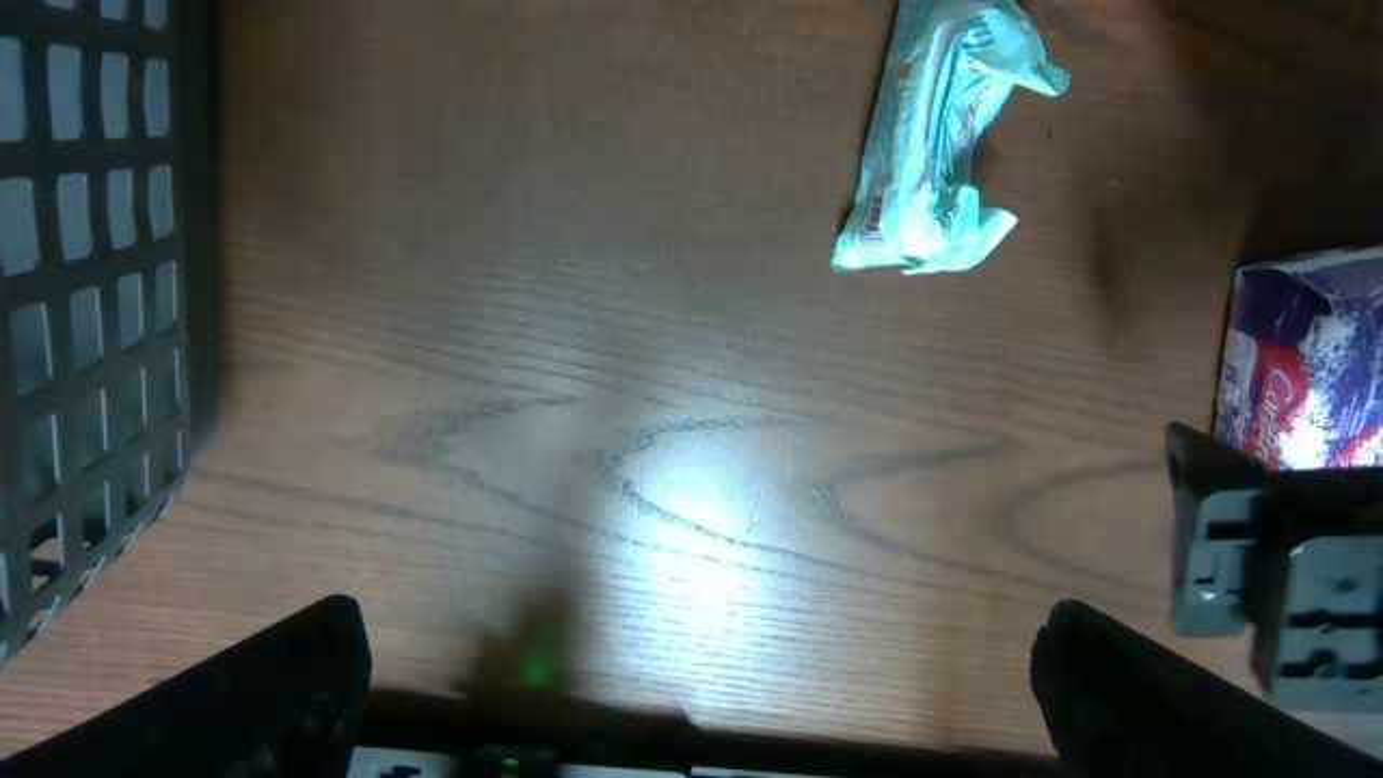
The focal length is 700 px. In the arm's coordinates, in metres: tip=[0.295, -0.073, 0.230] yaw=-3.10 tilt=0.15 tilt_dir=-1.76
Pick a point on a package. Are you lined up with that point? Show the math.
Package: pixel (967, 52)
Spot straight below the gripper: (678, 304)
Offset right in the picture ≈ 0.101 m
Offset up in the picture ≈ 0.101 m
Picture right, in the arm's axes = (cos(yaw), sin(yaw)) = (cos(-3.10), sin(-3.10)) = (-0.999, -0.042)
Picture up, in the arm's axes = (-sin(yaw), cos(yaw)) = (0.042, -0.999)
Move = offset right · picture right + offset up · picture up = 0.101 · (-0.999, -0.042) + 0.101 · (0.042, -0.999) = (-0.097, -0.105) m
New position = tip + move = (0.295, -0.073) + (-0.097, -0.105) = (0.198, -0.178) m
Distance to move = √((-0.097)² + (-0.105)²) = 0.143 m
Lined up (within 0.02 m)? 0.143 ≥ 0.02, so no
